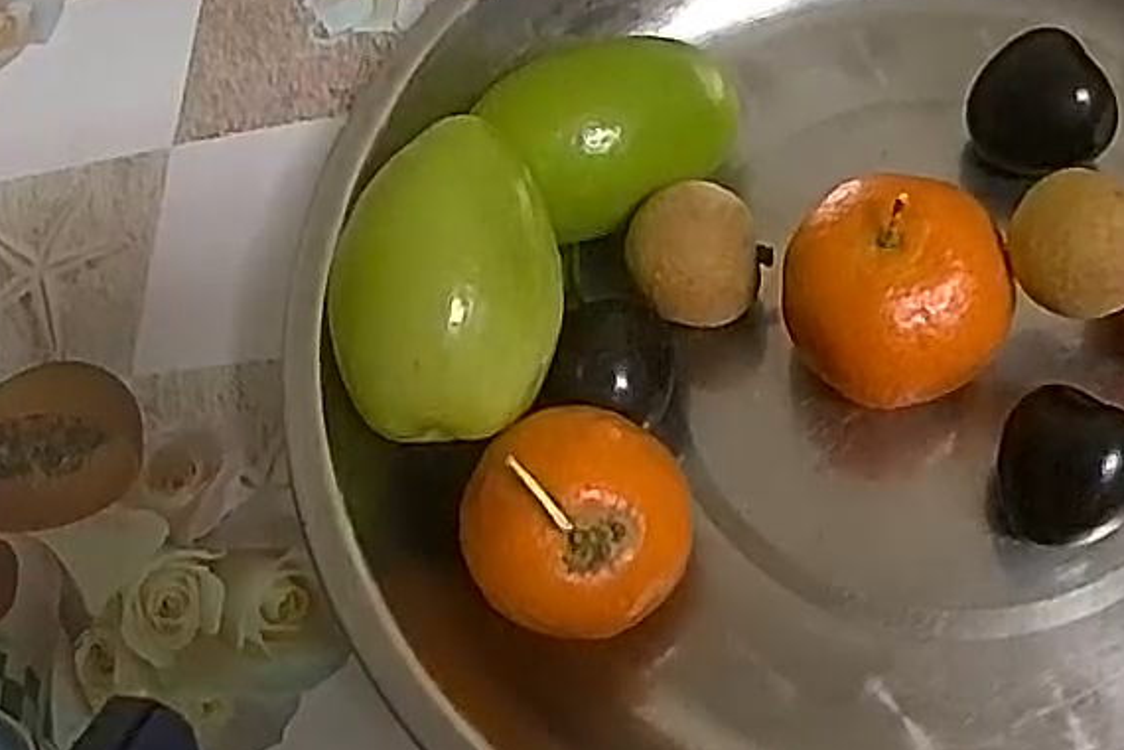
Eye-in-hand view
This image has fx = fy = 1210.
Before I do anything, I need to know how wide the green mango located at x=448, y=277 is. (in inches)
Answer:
1.5 in
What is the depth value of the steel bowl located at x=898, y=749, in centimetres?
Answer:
19.0 cm
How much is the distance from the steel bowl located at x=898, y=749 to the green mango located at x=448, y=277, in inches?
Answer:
4.1 in
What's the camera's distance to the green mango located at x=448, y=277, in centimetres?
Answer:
18.6 cm
